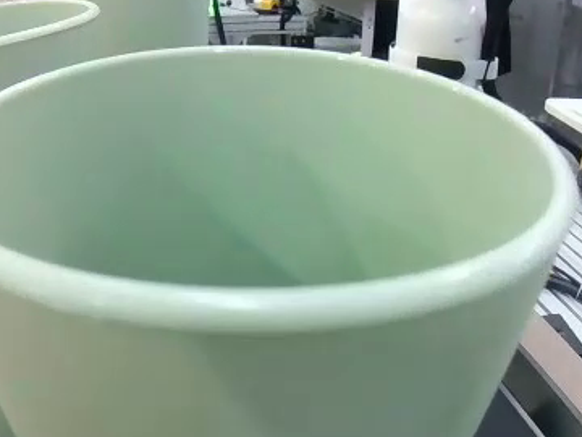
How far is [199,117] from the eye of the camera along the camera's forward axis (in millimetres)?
117

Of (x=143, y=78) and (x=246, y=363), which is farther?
(x=143, y=78)

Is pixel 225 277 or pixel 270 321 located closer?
pixel 270 321

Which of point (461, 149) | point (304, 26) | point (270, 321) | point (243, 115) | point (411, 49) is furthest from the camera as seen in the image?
point (304, 26)

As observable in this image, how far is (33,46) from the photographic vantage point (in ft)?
0.432

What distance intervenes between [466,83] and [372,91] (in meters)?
0.612

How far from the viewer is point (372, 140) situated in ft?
0.371

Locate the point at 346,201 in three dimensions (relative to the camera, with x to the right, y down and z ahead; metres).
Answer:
(0.011, -0.004, 0.121)

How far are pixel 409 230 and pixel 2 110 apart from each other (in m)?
0.076

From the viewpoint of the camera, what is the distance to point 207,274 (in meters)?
0.130

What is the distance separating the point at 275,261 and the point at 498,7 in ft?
2.130

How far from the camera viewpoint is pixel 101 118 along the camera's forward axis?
0.105 metres

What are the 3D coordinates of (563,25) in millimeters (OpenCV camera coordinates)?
(1666, -1213, 3222)

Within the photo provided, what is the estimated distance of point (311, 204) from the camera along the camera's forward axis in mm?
124

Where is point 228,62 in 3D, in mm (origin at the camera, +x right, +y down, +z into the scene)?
(-12, -31, 114)

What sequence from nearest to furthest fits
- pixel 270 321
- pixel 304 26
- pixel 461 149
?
pixel 270 321
pixel 461 149
pixel 304 26

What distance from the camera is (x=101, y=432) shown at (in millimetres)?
56

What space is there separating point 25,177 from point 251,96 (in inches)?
1.89

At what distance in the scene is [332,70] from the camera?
0.113 meters

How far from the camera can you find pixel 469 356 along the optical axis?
61 millimetres

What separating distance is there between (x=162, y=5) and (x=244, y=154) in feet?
0.547

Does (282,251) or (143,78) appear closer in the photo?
(143,78)

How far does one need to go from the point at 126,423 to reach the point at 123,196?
0.219 ft
